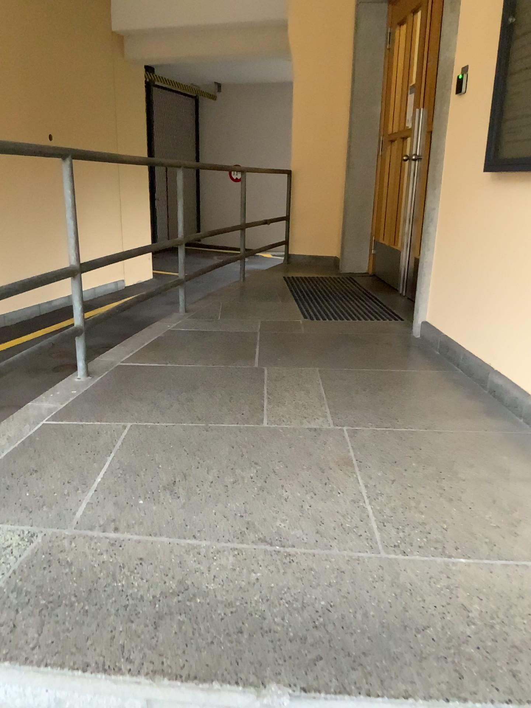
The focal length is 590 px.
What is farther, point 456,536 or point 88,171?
point 88,171

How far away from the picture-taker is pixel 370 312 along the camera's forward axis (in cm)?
388

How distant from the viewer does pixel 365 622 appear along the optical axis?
1.15m

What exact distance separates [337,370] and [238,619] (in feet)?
5.37

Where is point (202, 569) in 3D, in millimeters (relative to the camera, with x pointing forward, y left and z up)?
(1302, 138, -495)

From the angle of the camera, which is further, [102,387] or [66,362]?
[102,387]

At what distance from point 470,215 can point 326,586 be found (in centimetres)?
202

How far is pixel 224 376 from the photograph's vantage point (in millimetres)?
2578

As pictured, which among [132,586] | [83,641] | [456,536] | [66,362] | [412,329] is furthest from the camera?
[412,329]

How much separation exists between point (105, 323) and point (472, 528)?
5.89 feet

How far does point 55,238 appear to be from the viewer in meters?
2.21

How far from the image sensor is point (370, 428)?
6.77 ft

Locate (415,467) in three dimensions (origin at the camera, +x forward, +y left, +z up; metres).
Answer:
(1.78, -0.46, -0.37)

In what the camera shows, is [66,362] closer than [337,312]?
Yes

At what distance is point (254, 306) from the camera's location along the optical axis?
13.0ft

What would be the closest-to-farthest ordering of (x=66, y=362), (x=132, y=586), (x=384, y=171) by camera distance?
(x=132, y=586), (x=66, y=362), (x=384, y=171)

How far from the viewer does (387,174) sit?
474cm

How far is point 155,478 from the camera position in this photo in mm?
1693

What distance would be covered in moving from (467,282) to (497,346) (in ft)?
1.41

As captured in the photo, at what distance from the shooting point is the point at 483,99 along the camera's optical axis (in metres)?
2.57

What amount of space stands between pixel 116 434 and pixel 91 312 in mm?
748

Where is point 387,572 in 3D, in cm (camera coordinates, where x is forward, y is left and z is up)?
(130, -27, -50)

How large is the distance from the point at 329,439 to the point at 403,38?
362 cm
